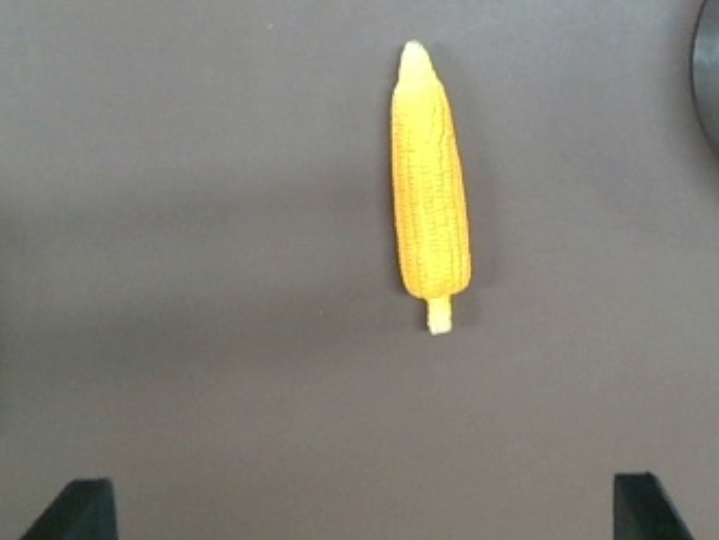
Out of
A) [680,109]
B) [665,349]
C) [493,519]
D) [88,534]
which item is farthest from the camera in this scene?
[493,519]

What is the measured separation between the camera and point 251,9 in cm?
60.0

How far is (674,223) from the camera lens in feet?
2.003

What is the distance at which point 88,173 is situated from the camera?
63.8cm

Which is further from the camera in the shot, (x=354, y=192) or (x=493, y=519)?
(x=493, y=519)

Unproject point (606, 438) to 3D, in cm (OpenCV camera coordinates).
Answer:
(19.1, 13.0, 65.3)

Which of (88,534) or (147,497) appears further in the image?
(147,497)

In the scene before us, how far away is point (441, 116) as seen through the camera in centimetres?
57.0

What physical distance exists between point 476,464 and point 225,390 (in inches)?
7.93

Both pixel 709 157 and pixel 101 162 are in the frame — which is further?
pixel 101 162

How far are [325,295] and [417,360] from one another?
8.6 centimetres

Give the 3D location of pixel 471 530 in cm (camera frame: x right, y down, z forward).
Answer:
(8.9, 20.3, 67.9)

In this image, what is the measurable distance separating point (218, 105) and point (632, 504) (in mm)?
523

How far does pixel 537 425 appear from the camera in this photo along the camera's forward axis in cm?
65.5

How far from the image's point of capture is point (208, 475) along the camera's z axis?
0.686m

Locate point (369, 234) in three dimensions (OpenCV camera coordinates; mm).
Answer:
(8, -28, 632)

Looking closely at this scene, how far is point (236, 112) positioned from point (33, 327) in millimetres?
229

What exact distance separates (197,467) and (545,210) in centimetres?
33.5

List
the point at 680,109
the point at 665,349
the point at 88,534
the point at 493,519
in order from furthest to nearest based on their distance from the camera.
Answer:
the point at 493,519 → the point at 665,349 → the point at 680,109 → the point at 88,534

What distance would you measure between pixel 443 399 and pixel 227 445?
171 millimetres

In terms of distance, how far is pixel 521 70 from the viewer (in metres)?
0.594

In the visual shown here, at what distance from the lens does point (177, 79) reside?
24.27 inches

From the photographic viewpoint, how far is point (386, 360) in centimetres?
65.3
